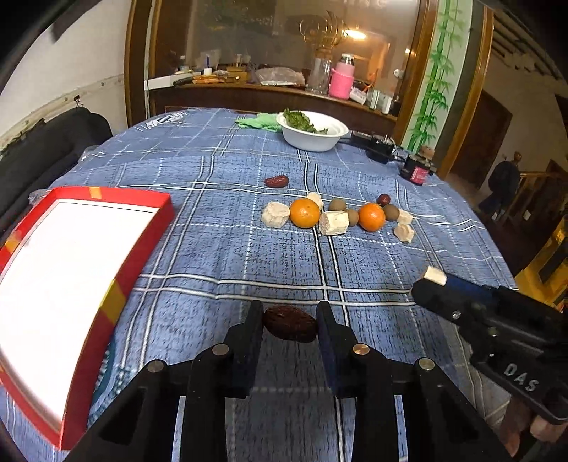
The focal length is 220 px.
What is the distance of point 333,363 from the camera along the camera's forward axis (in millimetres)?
74

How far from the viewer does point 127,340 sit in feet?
0.404

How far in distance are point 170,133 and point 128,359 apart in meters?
0.480

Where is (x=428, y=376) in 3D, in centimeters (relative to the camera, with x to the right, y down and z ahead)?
(5.0, 4.3, 5.5)

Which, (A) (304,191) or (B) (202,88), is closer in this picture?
(A) (304,191)

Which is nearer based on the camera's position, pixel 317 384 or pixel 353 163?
pixel 317 384

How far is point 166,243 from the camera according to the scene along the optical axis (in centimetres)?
19.3

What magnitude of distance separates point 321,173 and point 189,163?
0.656ft

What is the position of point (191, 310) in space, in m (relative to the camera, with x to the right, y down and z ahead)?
(-0.072, 0.044, 0.152)

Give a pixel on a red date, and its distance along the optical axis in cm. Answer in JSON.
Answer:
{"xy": [289, 323], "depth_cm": 10.9}

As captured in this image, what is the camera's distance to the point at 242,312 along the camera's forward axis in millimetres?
160

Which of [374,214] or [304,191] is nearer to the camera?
[374,214]

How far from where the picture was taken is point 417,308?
182mm

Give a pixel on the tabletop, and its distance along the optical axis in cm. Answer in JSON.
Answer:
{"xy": [248, 256], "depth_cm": 19.9}

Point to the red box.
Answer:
[138,234]

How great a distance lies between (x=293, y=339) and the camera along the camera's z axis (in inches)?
4.35

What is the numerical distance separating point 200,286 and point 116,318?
0.079m

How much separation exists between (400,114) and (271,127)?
0.522m

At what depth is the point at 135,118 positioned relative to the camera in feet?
3.066

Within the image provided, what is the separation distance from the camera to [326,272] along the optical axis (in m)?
0.199
